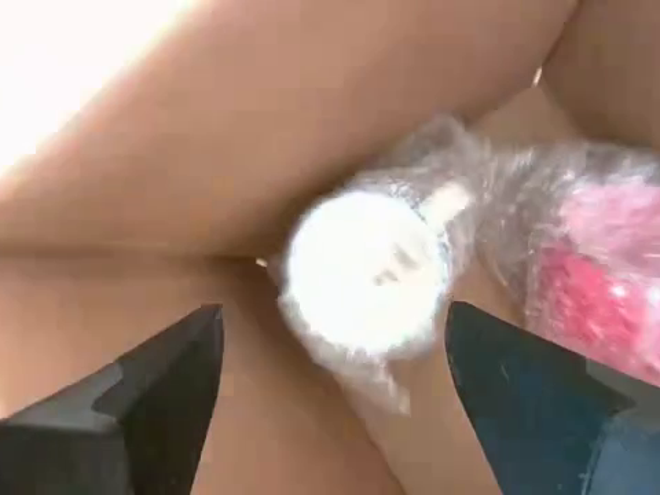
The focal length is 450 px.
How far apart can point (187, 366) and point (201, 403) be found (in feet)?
0.044

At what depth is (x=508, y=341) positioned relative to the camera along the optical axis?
0.280 feet

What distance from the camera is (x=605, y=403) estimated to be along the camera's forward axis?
6.4 centimetres

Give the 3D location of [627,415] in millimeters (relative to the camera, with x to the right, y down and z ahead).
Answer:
(39, 22, 61)

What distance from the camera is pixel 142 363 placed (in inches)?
2.70

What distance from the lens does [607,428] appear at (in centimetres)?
6.1

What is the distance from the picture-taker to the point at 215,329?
0.092m

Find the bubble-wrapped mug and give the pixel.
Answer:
[376,275]

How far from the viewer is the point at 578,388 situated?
0.224ft

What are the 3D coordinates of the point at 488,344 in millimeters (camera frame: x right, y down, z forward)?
(31, 19, 89)

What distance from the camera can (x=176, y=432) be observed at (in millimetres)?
72

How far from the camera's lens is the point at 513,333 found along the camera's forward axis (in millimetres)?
89
